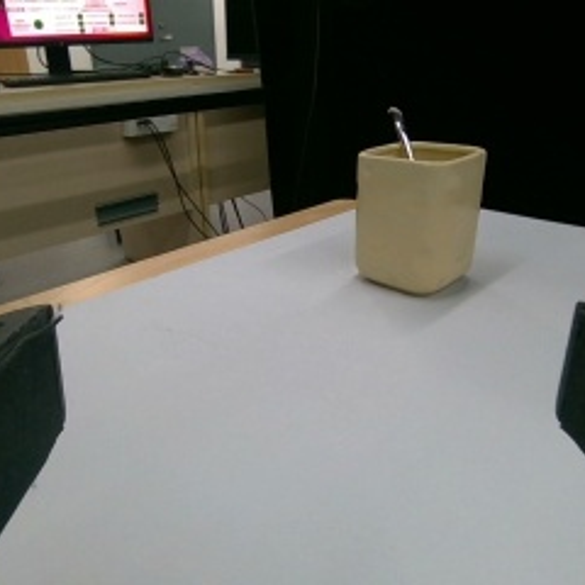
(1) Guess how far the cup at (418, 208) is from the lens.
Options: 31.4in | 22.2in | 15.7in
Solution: 15.7in
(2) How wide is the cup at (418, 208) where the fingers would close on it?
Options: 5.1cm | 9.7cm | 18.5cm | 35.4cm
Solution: 9.7cm
